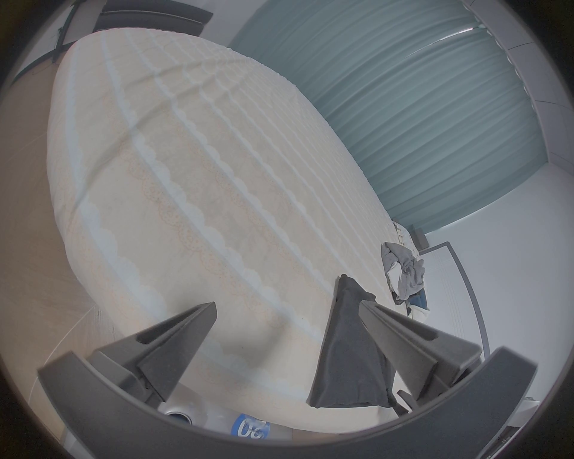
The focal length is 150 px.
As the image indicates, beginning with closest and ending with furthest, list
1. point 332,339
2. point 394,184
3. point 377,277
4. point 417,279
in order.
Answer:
point 332,339
point 377,277
point 417,279
point 394,184

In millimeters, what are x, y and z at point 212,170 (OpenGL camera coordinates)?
(-89, 71, -169)

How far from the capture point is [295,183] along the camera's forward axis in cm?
28.8

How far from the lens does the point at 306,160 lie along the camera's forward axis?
0.377 m

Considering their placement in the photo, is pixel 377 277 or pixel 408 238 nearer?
pixel 377 277

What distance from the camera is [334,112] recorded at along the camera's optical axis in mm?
1240

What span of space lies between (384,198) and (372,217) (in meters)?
1.041

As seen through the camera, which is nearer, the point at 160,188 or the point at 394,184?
the point at 160,188

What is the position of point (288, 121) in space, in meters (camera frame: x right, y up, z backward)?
(0.010, 0.340, -0.426)

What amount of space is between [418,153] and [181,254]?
181.5 cm

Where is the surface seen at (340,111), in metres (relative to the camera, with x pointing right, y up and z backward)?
(0.529, 1.126, -1.215)

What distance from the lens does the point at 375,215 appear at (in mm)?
756

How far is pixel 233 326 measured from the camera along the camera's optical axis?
11.9 cm

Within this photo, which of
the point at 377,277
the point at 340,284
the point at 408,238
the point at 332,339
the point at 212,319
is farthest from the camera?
the point at 408,238

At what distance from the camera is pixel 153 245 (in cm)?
10.1

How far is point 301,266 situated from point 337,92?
5.549 ft

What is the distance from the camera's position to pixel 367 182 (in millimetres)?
1132

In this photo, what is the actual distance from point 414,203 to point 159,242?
193.2 centimetres

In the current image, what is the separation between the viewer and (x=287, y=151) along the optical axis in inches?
12.70

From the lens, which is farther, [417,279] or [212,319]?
[417,279]

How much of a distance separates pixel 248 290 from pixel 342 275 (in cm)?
17.8

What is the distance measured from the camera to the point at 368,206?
71.5 centimetres

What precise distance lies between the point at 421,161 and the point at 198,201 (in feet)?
5.904
